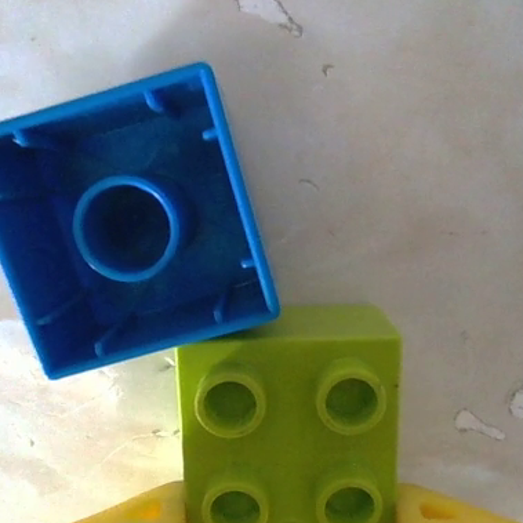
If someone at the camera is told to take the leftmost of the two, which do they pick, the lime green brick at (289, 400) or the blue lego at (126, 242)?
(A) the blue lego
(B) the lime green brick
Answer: A
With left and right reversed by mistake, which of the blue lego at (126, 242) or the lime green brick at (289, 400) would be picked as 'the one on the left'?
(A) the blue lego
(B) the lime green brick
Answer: B
